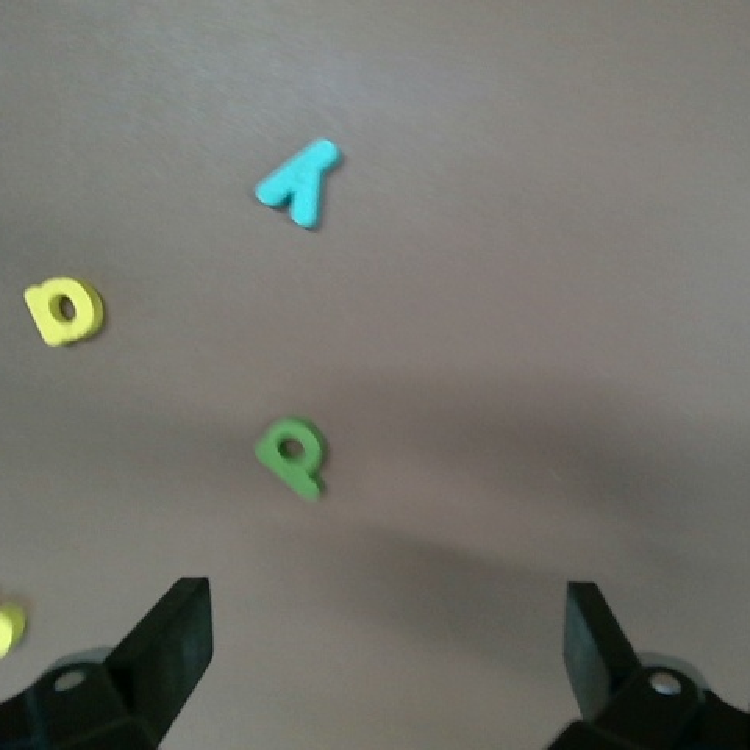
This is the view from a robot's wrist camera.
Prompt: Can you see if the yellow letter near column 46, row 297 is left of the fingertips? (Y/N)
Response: Y.

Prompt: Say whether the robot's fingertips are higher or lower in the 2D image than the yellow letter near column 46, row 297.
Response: Lower.

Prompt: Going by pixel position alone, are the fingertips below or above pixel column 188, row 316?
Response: Below.

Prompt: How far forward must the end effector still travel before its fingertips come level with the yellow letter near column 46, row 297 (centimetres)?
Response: 8.6 cm.

